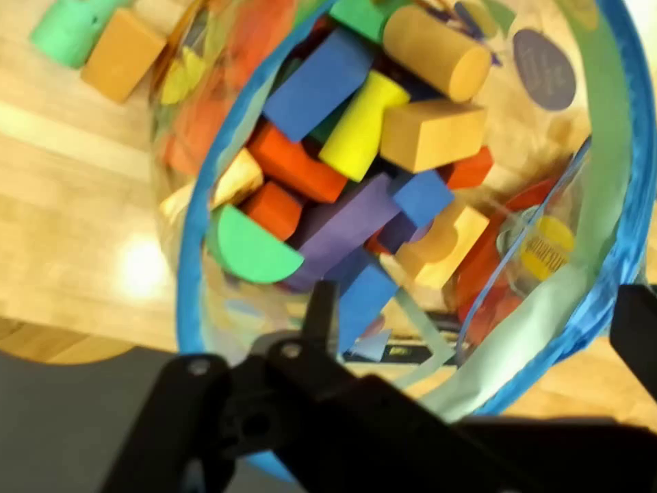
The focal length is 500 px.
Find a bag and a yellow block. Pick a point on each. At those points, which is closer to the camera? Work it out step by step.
Bag: at (640, 135), depth ≈ 23.3 cm
Yellow block: at (366, 127), depth ≈ 37.0 cm
Comparison: 23.3 < 37.0
Answer: bag
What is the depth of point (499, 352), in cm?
38.3
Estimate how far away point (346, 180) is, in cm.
41.2
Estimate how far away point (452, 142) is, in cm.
37.1
